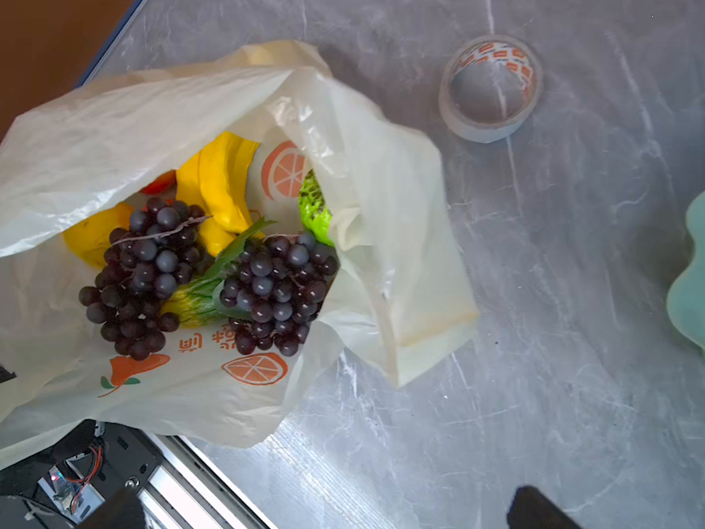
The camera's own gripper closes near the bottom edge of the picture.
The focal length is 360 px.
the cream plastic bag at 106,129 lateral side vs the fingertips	Left.
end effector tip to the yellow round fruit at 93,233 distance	14 inches.
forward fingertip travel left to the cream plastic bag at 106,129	6 inches.
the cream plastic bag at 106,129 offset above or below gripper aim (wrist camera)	Up by 3 inches.
